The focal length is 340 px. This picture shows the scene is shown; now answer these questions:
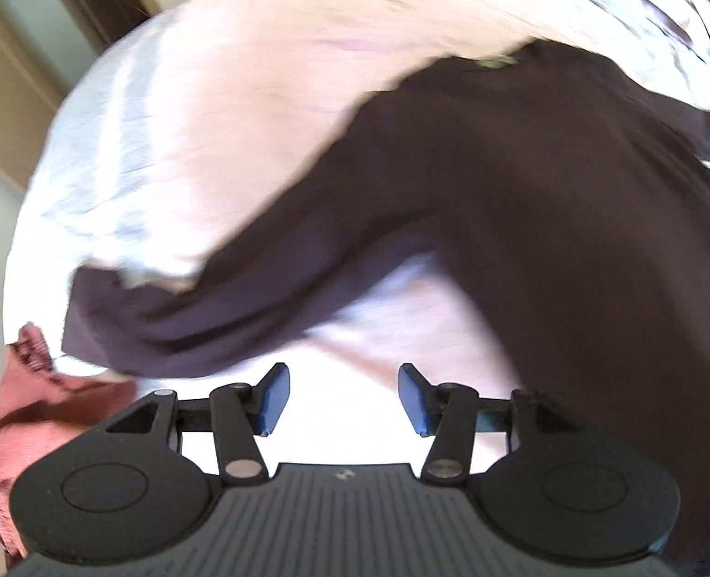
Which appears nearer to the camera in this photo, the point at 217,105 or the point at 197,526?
the point at 197,526

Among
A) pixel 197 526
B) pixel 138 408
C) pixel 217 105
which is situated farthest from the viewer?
pixel 217 105

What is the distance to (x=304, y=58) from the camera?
42.1cm

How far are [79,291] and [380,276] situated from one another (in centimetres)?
33.0

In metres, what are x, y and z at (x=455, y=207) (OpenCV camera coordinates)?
(0.085, -0.068, 0.278)

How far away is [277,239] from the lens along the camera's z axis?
293 millimetres

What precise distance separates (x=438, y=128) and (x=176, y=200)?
0.29 meters

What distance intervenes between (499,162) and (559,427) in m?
0.28

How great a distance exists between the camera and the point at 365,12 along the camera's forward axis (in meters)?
0.46

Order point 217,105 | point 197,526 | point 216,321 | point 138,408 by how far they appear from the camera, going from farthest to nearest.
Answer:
1. point 217,105
2. point 216,321
3. point 138,408
4. point 197,526

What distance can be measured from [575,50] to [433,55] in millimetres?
238

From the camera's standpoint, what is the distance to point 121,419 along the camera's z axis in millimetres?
73

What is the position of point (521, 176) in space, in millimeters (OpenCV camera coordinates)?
(155, -103, 282)

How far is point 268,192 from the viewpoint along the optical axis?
0.33m

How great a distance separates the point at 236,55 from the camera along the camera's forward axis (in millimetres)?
462

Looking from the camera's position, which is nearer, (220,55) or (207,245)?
(207,245)

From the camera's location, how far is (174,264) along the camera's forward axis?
1.018 feet

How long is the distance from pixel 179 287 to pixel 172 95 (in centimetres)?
37.9

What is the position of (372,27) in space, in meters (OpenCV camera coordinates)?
(0.032, -0.411, 0.431)

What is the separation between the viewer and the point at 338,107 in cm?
37.0

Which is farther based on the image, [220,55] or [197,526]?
[220,55]

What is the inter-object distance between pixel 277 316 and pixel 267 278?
33 millimetres

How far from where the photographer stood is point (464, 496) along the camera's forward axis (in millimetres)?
53
